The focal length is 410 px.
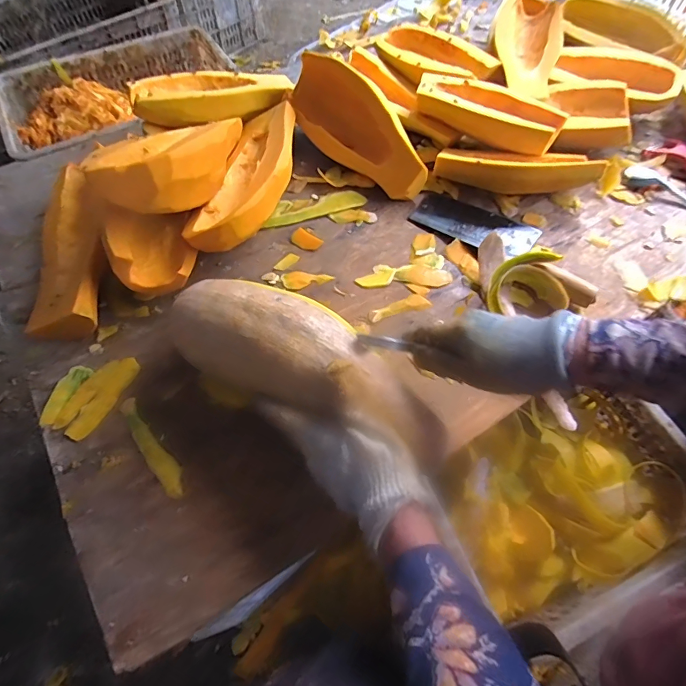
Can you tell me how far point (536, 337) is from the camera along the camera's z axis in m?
0.331

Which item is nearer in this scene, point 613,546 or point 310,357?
point 310,357

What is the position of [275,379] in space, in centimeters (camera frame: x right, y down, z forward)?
(-6.0, 3.3, 37.2)

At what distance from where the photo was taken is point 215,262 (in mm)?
560

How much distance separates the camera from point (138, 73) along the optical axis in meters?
1.097

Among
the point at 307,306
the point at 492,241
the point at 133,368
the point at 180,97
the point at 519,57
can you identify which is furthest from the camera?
the point at 519,57

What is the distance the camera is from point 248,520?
400 millimetres

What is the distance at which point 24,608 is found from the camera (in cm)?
66.8

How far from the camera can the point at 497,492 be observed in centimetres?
59.0

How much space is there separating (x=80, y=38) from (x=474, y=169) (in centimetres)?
113.6

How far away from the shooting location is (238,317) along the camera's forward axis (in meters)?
0.379

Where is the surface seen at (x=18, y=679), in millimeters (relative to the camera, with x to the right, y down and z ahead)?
(-490, 507, 624)

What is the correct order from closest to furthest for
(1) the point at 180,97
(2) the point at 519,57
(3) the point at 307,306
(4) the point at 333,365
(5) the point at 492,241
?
(4) the point at 333,365 < (3) the point at 307,306 < (5) the point at 492,241 < (1) the point at 180,97 < (2) the point at 519,57

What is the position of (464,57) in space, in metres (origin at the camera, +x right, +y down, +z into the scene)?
(0.210, -0.494, 0.714)

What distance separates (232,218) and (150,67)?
94.6 centimetres

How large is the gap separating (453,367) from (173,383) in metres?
0.304

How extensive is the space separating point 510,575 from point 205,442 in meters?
0.427

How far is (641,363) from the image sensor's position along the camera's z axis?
11.65 inches

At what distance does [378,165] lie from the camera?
61.4 cm

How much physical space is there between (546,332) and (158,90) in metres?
0.659

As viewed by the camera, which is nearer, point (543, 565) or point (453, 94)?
point (543, 565)

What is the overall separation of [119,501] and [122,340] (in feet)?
0.621

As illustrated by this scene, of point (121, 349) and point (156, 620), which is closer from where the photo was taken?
point (156, 620)
